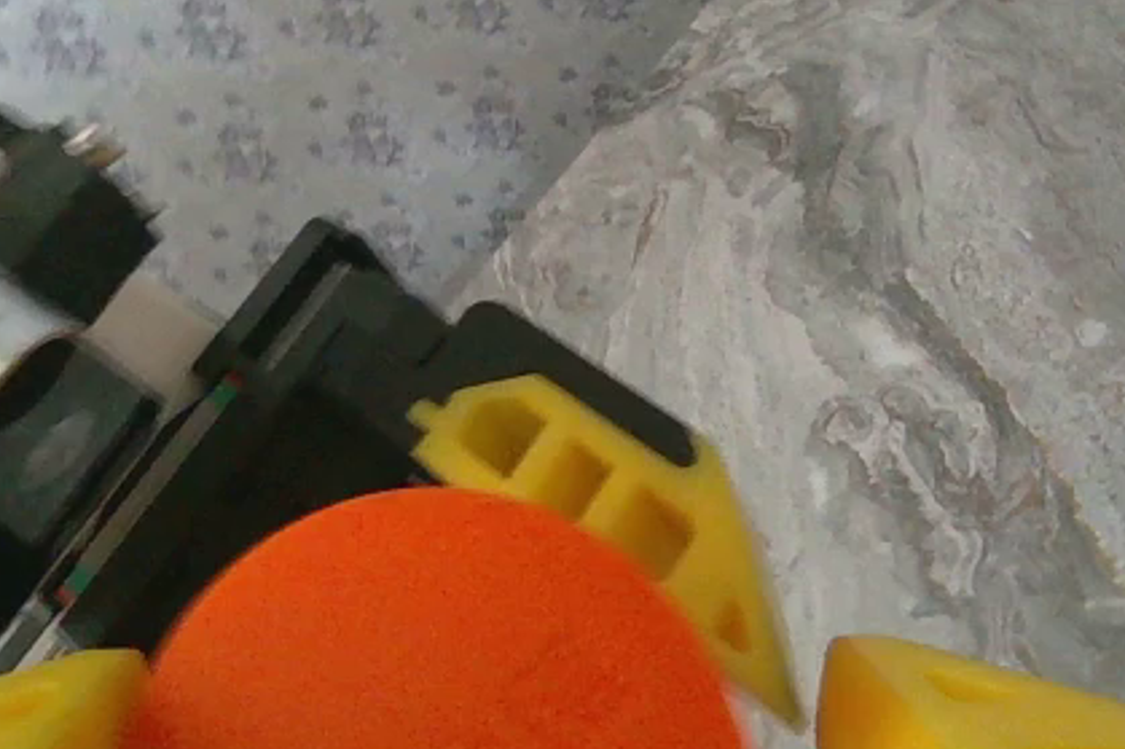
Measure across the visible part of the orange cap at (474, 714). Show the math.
Physical size ~ 4.6 cm
Edge pixels: (132, 714), (731, 714)
Size in the image = 731 - 132 = 599 px
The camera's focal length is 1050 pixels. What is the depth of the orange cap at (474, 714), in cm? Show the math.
Distance from the camera = focal length * physical size / size in the image = 1050 * 4.6 / 599 = 8.1 cm
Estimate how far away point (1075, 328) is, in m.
0.370
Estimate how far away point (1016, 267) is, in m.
0.400
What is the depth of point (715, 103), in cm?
60.3
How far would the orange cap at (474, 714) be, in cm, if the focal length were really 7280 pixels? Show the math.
Distance from the camera = focal length * physical size / size in the image = 7280 * 4.6 / 599 = 55.9 cm
